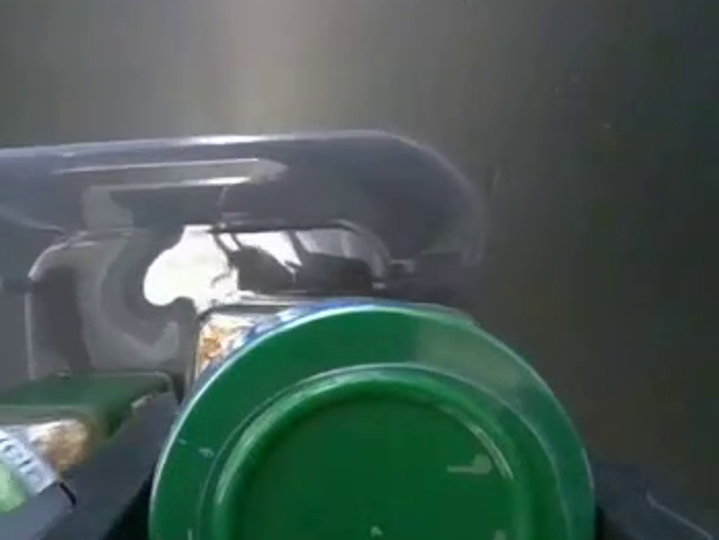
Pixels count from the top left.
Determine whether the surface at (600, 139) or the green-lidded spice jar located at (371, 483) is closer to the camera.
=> green-lidded spice jar located at (371, 483)
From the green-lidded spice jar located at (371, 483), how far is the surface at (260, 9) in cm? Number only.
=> 19.5
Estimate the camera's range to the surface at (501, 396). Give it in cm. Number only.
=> 6.6
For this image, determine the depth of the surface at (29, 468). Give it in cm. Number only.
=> 11.2
